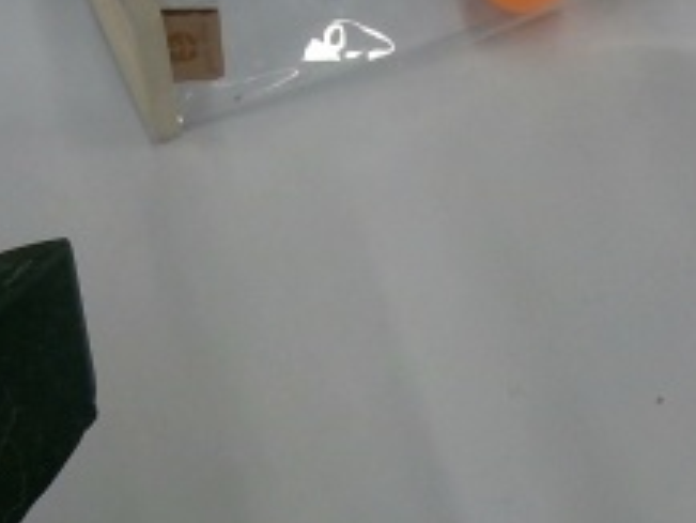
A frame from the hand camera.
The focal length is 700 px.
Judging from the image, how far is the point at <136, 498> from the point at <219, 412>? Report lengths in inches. 1.5 in
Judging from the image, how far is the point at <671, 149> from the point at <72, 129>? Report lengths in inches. 8.9 in
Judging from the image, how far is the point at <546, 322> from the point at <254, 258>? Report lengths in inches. 4.1 in
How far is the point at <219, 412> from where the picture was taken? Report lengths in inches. 9.2 in
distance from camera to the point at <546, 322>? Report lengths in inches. 9.5 in
